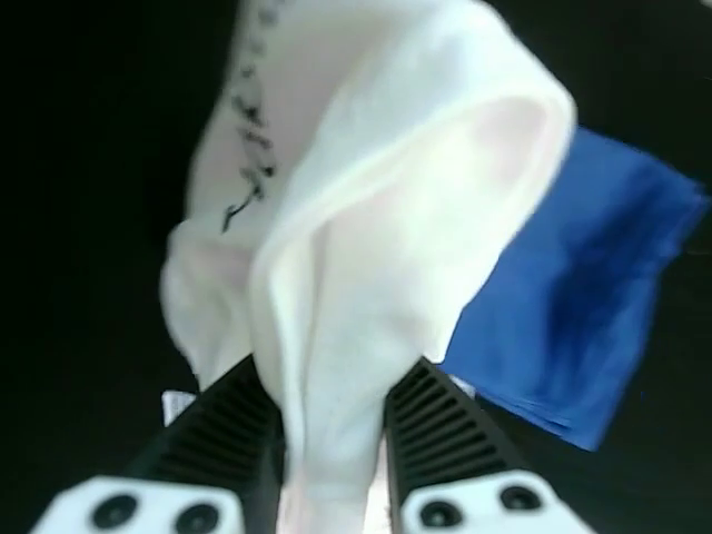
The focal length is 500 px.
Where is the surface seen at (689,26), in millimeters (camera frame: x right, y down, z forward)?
(192, -145, 300)

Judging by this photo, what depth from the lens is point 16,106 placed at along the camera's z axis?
0.772ft

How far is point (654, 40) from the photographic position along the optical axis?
0.296 m

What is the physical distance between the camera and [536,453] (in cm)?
28.9

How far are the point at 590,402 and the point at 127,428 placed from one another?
0.246 metres

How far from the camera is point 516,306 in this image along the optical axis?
0.274 metres

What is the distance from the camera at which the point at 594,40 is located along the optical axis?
288 millimetres

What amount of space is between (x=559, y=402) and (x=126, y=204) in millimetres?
249

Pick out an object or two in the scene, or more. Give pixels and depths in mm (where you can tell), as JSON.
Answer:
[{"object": "blue shirt", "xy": [579, 323], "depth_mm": 280}, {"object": "white shirt", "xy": [367, 246]}]

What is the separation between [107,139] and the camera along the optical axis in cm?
24.3

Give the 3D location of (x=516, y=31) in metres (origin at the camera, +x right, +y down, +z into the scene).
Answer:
(0.081, -0.131, 0.280)

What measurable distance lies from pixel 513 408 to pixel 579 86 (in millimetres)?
186

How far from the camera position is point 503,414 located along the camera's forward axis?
0.932 feet

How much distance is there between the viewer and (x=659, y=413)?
0.998 ft

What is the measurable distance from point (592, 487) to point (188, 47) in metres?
0.328
